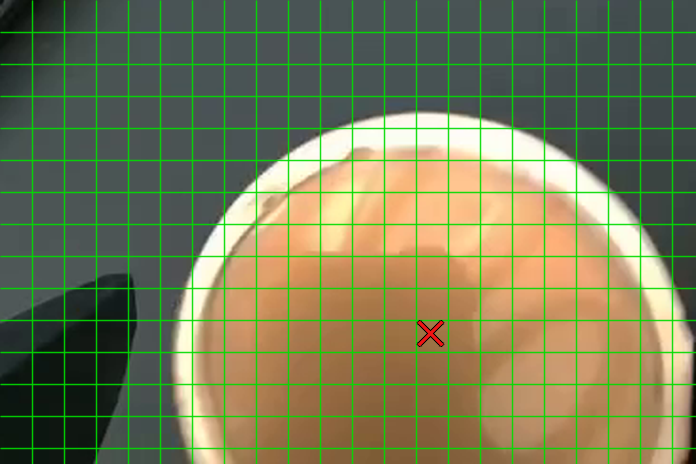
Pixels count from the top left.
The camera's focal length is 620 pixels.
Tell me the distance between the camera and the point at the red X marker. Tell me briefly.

About 77 mm from the camera.

